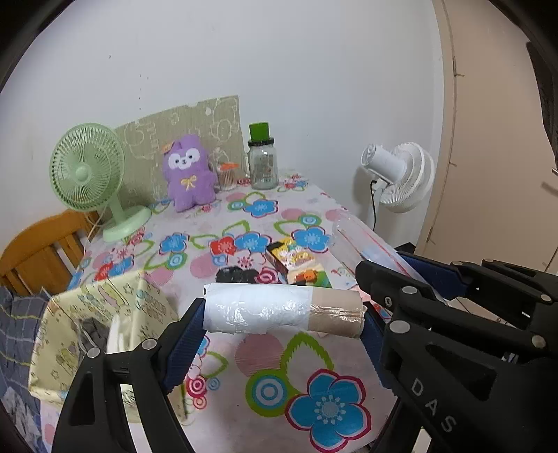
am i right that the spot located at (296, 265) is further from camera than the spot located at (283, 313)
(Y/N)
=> Y.
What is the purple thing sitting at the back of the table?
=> It is a plush toy animal.
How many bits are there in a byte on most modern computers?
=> Eight bits
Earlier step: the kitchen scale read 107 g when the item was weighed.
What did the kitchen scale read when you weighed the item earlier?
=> 107 g
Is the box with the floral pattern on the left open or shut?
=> Open at the front
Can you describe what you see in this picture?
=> Black gripper fingers hold a pale object above a table with a flowery tablecloth, with household items on it and a white wall behind.
